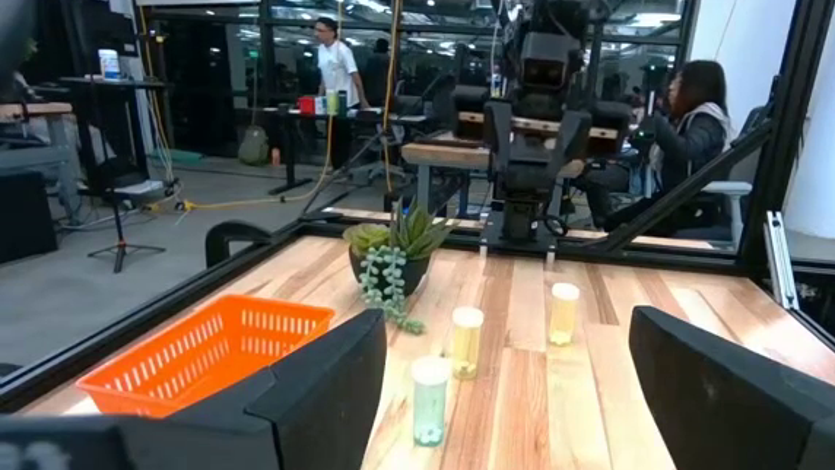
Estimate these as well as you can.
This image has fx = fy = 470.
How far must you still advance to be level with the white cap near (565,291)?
37.9 centimetres
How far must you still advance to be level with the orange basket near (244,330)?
28.1 centimetres
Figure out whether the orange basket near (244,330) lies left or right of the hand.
Left
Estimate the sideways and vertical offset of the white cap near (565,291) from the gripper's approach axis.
Right by 9.3 centimetres, down by 16.9 centimetres
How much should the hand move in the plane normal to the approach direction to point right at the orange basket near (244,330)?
Left by 21.8 centimetres, down by 16.3 centimetres
